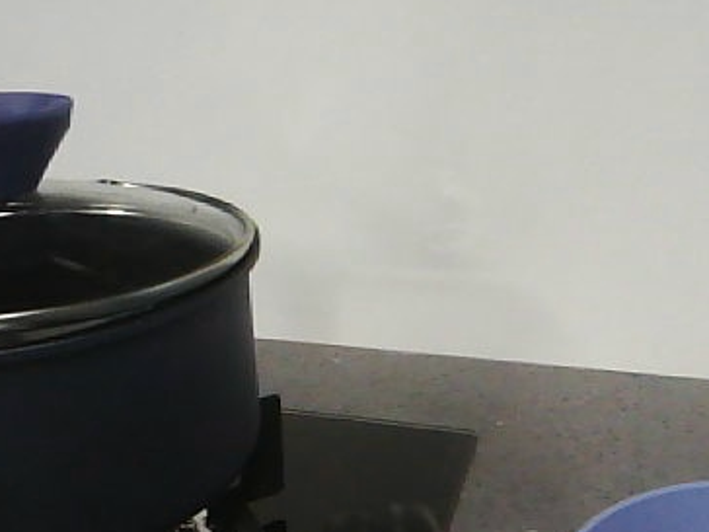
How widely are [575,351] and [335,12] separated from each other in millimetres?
253

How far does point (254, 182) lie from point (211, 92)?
0.194ft

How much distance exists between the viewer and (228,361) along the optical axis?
32.8 cm

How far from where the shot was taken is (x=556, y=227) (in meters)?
0.576

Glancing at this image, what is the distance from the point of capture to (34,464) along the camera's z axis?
0.284 metres

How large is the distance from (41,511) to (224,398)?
0.069 meters

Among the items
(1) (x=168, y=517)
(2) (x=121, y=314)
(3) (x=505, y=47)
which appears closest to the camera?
(2) (x=121, y=314)

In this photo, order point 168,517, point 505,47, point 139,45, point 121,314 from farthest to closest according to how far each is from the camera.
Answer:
point 139,45, point 505,47, point 168,517, point 121,314

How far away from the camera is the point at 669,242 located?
56.5 cm

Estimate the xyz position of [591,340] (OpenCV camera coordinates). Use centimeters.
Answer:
(14.9, 4.7, 59.5)

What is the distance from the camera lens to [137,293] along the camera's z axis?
0.287 m

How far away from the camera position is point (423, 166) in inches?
22.82

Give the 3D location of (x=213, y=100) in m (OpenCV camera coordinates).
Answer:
(-0.086, -0.100, 0.593)

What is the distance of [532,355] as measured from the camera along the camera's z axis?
1.987 feet

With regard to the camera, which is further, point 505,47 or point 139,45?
point 139,45

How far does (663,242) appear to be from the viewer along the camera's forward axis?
56.6 centimetres

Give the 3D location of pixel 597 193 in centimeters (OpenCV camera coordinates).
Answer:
(14.4, -4.3, 56.4)

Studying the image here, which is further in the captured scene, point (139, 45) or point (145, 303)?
point (139, 45)

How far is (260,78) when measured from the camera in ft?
1.911

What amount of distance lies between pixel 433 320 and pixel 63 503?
13.83 inches

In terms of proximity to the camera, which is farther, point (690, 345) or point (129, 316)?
point (690, 345)

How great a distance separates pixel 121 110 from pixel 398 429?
26.8 centimetres

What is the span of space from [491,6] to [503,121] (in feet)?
0.210
